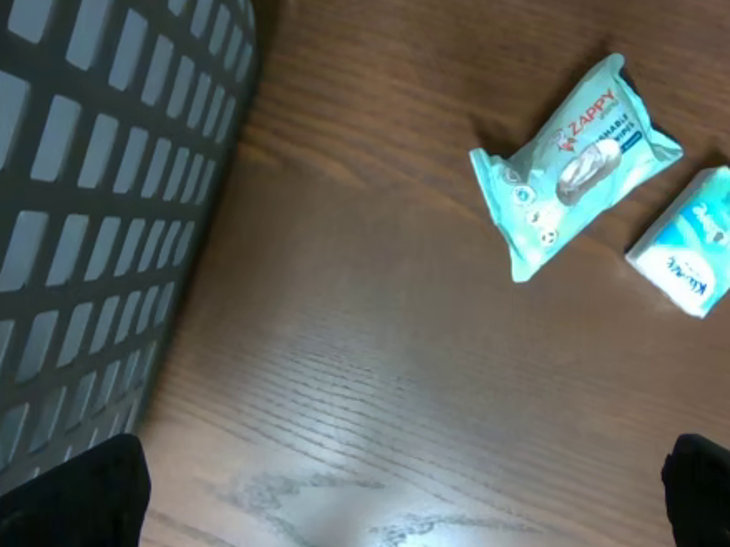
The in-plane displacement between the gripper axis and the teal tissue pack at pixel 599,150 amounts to 0.110 m to the right and 0.003 m up.
